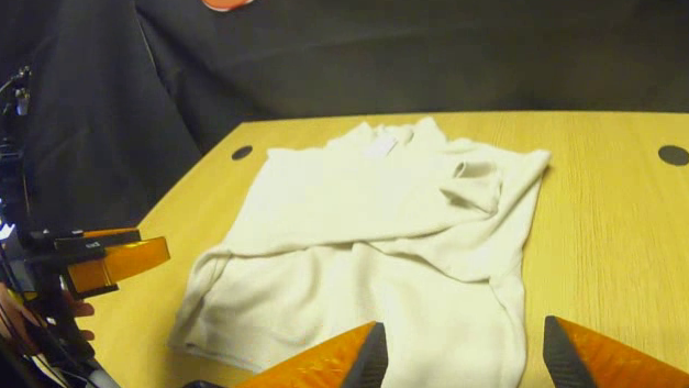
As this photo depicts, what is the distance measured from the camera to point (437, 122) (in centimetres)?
63.0

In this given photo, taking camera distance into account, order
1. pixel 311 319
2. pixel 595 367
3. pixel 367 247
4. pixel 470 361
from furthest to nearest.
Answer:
pixel 367 247 > pixel 311 319 > pixel 470 361 > pixel 595 367

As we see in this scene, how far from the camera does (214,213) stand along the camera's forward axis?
2.071 ft

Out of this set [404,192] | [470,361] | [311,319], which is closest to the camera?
[470,361]

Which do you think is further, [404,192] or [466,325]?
[404,192]

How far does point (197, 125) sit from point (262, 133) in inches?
14.53

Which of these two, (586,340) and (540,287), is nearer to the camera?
(586,340)

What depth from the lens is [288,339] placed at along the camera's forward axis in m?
0.346

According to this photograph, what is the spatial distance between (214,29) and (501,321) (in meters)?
0.904

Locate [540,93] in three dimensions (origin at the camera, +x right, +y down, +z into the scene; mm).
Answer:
(338, -204, 531)

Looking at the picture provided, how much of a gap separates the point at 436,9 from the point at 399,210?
391 millimetres

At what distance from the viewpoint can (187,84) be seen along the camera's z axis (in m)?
0.964

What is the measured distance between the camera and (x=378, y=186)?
50.7cm

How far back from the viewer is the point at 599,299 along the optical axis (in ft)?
0.844

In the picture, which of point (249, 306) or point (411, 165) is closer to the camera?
point (249, 306)

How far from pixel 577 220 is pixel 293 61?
0.659m

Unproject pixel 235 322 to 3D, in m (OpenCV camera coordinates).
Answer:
(-0.141, 0.169, 0.384)

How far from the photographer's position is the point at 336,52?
665 millimetres

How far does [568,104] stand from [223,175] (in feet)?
2.354

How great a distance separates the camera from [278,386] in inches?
4.14

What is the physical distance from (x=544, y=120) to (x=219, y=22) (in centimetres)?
78.5

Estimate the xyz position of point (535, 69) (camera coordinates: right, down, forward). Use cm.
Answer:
(31.5, -24.4, 50.3)

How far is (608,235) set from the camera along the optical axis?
1.005 ft
